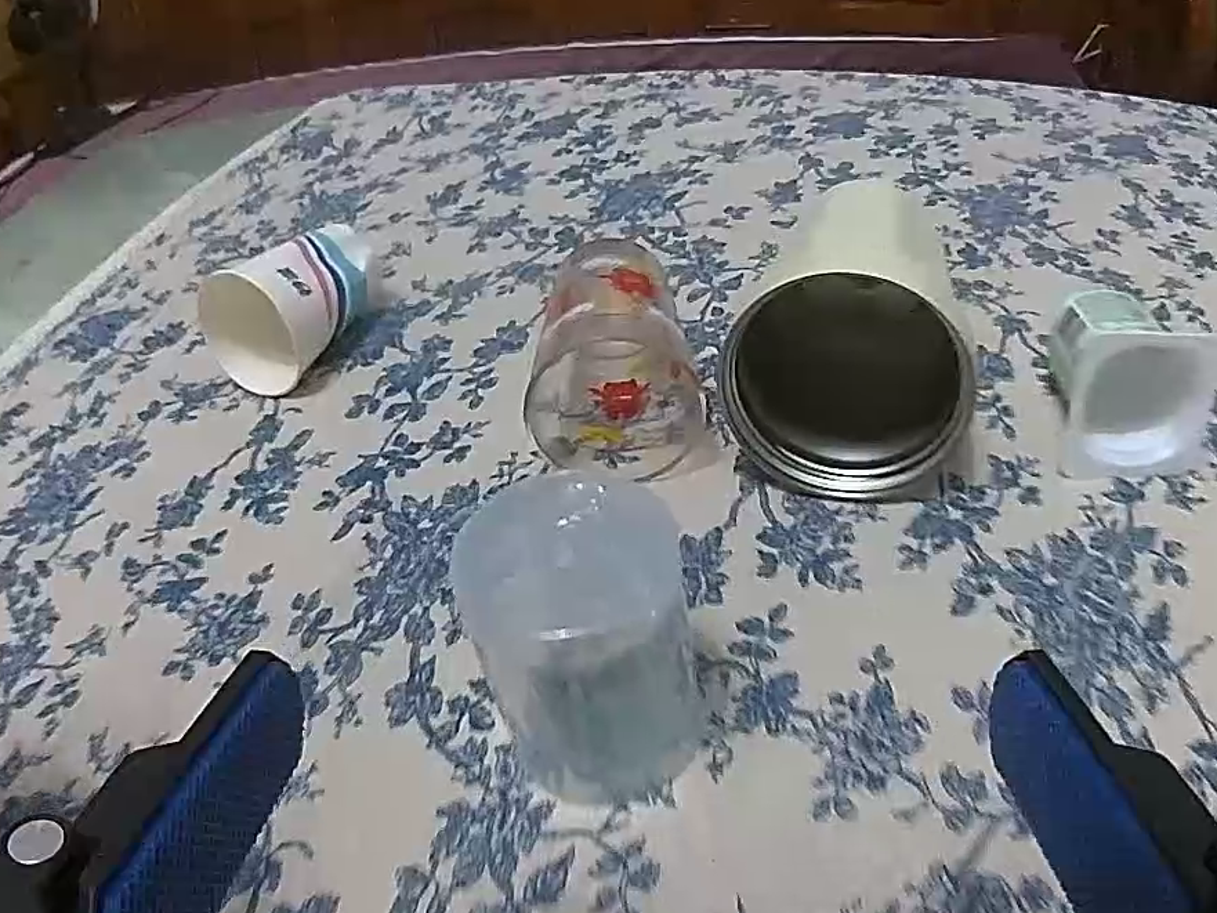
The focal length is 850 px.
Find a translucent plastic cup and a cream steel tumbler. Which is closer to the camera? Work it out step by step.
Translucent plastic cup: at (583, 636), depth: about 18.2 cm
Cream steel tumbler: at (853, 359), depth: about 31.3 cm
Depths: 18.2 < 31.3
Answer: translucent plastic cup
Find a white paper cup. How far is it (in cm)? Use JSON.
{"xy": [286, 325], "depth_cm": 37.6}
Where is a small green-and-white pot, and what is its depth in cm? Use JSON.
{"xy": [1129, 380], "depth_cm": 28.6}
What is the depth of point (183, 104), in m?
1.512
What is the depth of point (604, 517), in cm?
20.6
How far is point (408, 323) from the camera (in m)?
0.443
